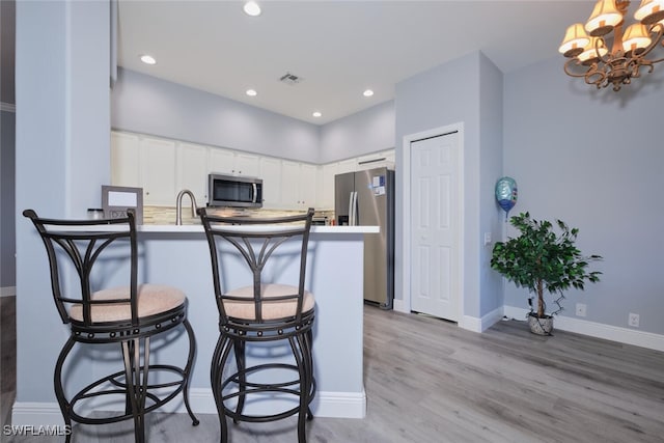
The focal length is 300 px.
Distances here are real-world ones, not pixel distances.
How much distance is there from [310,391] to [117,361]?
44.2 inches

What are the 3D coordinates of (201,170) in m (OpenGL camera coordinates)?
(-1.83, 0.72, -4.17)

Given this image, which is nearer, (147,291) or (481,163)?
(147,291)

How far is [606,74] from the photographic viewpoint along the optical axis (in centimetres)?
232

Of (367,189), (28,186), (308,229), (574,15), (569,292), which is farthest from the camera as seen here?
(367,189)

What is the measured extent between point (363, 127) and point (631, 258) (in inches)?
142

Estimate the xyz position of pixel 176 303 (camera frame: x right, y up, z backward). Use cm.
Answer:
(-72, -38, -138)

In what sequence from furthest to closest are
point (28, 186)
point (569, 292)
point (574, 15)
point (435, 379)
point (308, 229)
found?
point (569, 292) → point (574, 15) → point (435, 379) → point (28, 186) → point (308, 229)

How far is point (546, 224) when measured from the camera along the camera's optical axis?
291 cm

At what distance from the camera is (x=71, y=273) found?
1.57 meters

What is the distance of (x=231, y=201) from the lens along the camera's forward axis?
14.1 feet

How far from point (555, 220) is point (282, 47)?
3.41m

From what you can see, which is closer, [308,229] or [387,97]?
[308,229]

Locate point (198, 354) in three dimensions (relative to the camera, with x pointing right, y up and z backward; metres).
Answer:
(-0.76, -0.75, -1.68)

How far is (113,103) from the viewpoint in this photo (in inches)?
137

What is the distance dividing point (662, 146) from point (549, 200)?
3.01ft

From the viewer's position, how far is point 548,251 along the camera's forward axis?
285cm

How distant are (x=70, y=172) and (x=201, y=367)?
130cm

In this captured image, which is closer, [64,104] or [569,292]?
[64,104]

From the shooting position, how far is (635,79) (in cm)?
268

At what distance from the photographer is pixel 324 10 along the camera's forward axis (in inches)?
99.3

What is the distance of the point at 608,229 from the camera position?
285 cm

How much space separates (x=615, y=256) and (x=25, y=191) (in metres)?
4.51
